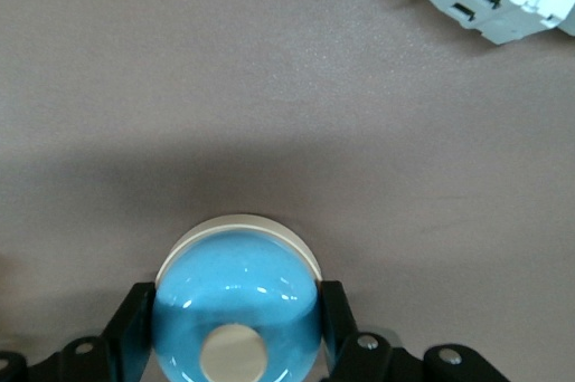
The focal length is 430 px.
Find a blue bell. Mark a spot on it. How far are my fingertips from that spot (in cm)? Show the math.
Where the fingertips would meet: at (236, 301), depth ≈ 16.4 cm
Blue bell: at (236, 326), depth ≈ 12.5 cm
Forward = object depth - fingertip depth = 12.5 - 16.4 = -3.9 cm
Right of the fingertips ≈ 0.2 cm
Down from the fingertips ≈ -0.7 cm
Total distance = sqrt(forward^2 + right^2 + down^2) = sqrt((-3.9)^2 + 0.2^2 + (-0.7)^2) = 4.0 cm
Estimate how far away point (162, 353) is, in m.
0.134
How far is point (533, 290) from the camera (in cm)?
16.3
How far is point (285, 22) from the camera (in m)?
0.159
